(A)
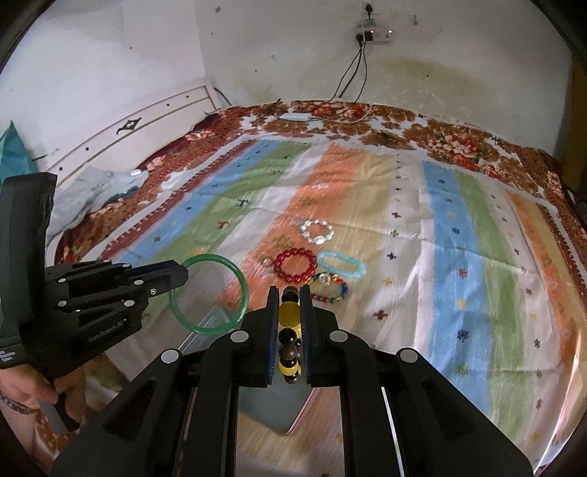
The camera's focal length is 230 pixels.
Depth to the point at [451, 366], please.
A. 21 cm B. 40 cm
A.
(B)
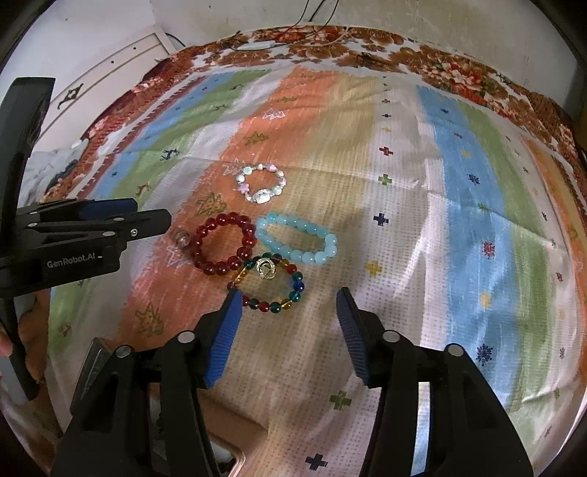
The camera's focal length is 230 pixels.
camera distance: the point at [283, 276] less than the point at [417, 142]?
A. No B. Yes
B.
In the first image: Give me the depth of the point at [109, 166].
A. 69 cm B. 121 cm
A.
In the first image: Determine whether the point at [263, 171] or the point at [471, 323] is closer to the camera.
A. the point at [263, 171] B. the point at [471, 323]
B.
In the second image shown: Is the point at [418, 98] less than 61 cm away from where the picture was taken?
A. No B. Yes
B.
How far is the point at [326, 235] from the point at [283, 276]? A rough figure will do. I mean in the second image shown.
6 cm
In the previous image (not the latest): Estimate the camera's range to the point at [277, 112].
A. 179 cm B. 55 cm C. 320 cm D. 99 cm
D.
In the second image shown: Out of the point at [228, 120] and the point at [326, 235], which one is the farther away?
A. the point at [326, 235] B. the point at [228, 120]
B.
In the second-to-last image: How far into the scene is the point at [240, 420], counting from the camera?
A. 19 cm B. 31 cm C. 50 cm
A.
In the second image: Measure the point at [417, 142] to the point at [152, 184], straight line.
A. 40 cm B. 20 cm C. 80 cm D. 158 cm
A.
